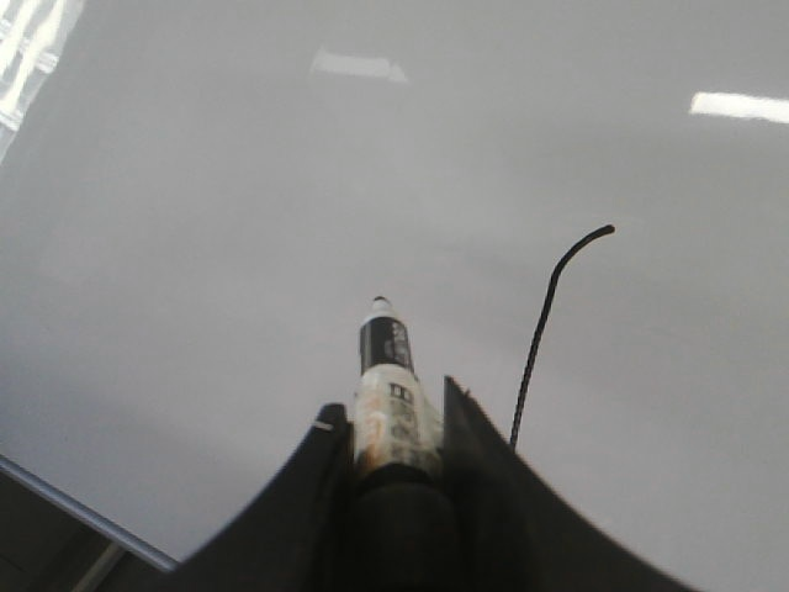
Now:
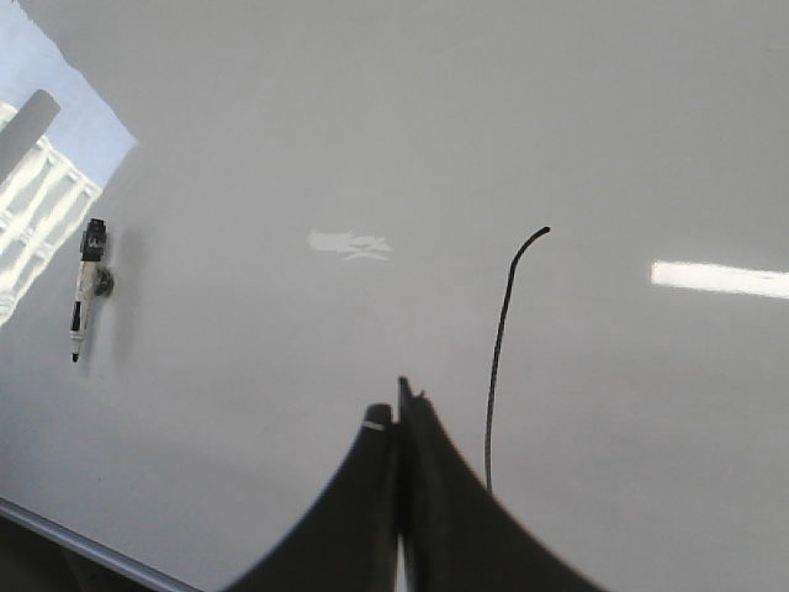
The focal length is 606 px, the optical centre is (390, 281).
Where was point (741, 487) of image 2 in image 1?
out of view
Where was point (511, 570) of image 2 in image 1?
on the gripper
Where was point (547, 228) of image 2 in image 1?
[611, 227]
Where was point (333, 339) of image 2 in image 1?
[315, 330]
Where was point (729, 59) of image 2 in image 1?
out of view
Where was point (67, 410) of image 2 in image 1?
[21, 360]
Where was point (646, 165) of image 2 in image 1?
[779, 150]
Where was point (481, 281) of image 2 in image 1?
[509, 286]
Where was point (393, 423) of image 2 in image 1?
on the gripper
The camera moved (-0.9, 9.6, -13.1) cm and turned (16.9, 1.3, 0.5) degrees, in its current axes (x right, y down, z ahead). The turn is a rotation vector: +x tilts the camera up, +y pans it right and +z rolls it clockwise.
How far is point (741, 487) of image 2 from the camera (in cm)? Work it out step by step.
Same point in image 1: out of view, so can't triangulate
Estimated depth ≈ 36.2 cm
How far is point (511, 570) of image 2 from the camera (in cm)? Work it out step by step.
Same point in image 1: it moves with the camera, so can't triangulate
Estimated depth ≈ 6.3 cm
